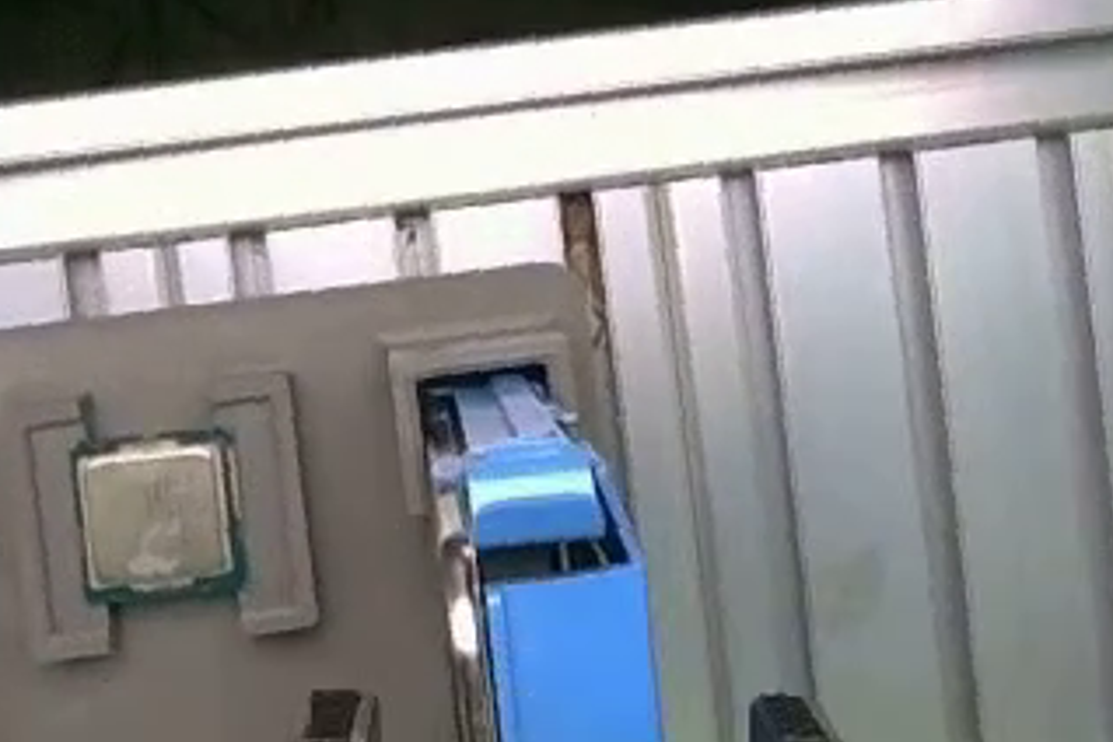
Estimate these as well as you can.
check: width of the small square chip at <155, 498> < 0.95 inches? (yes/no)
No.
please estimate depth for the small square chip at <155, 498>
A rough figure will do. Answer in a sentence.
It's 12 inches away.
